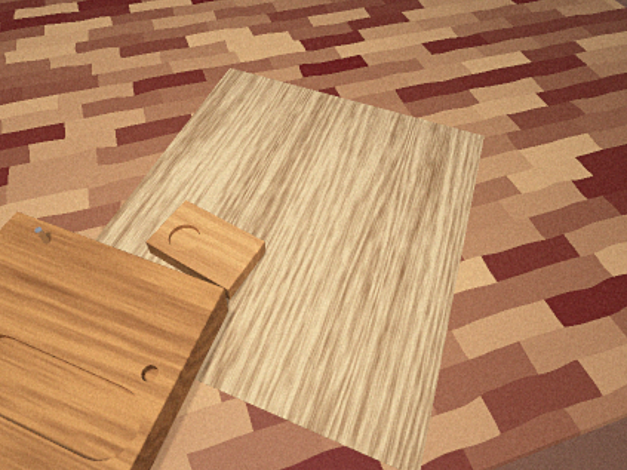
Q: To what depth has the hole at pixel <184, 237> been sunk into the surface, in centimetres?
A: 0.4 cm
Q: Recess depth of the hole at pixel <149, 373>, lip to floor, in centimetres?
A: 0.7 cm
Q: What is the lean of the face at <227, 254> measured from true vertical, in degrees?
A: 90 deg
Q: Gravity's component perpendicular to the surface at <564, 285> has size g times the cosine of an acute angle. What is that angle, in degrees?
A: 0 deg
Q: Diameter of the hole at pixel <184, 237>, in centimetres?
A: 2.4 cm
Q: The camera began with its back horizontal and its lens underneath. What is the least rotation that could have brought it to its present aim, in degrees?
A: 35 deg
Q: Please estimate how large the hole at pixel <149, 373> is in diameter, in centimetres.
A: 1.0 cm
